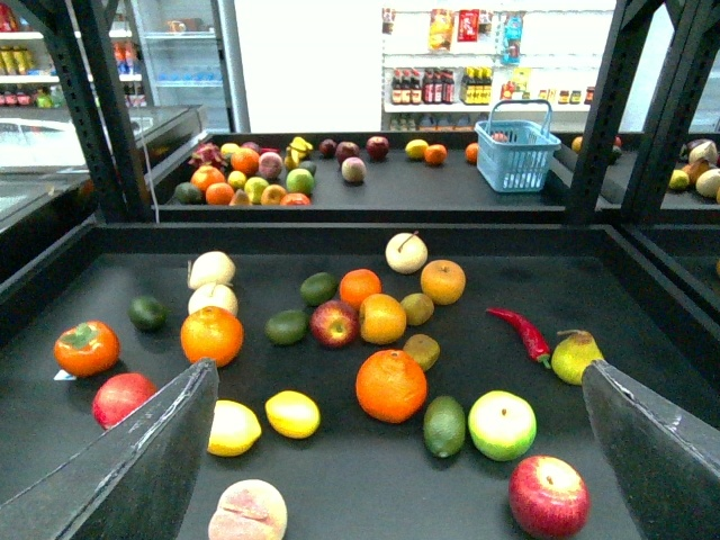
How much distance separates the camera from the spot at pixel (286,213), in cm? Number only.
107.5
The spot at pixel (516,363) closer than 46 cm to the lens? Return a boolean.
false
What's the distance to the spot at pixel (483,133) from the camera position, in cm? Number only.
138.6
What's the distance from my viewpoint to the spot at pixel (614,92), in cm? Number only.
86.8
Distance of the spot at pixel (314,264) from the lens, in cm? Number only.
99.4
Let me know the depth of the spot at pixel (32,204). In cm, please. Number only.
99.0
